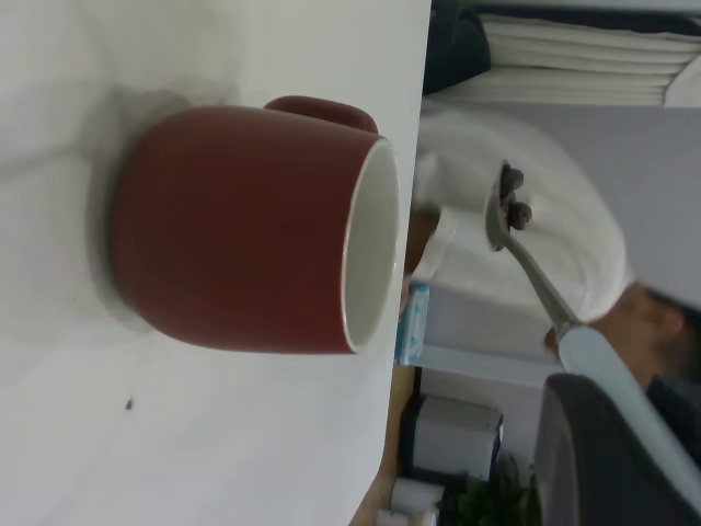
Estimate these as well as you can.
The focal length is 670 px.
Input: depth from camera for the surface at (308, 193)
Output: 21.4 centimetres
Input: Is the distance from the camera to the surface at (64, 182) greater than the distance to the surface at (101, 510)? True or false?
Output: false
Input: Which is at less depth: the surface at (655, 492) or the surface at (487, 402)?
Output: the surface at (655, 492)
